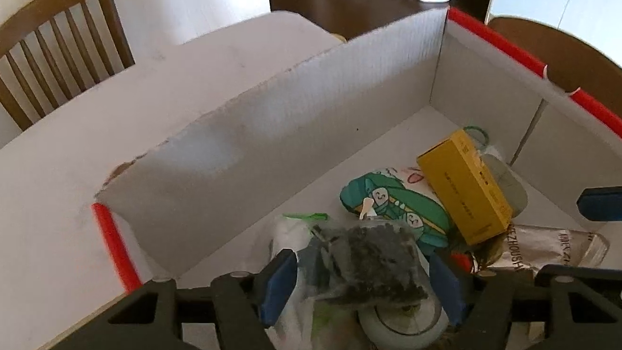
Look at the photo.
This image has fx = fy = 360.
> What's farther from the viewpoint: the yellow carton located at (465,190) or the round container located at (401,323)?
the yellow carton
> The yellow carton located at (465,190) — how wide is it in reality?
approx. 39 mm
> How far into the scene is the green cartoon pouch located at (396,204), counting from the camera?
approx. 228 mm
